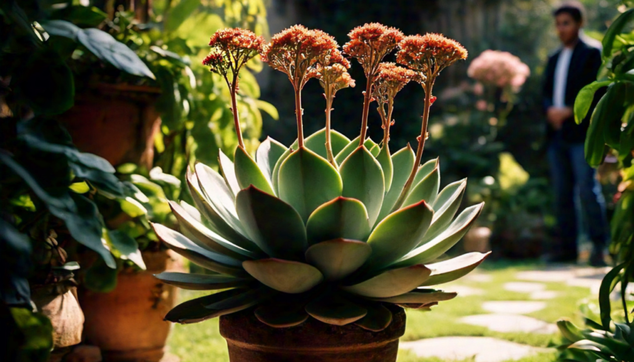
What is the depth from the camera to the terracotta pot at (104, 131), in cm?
192.5
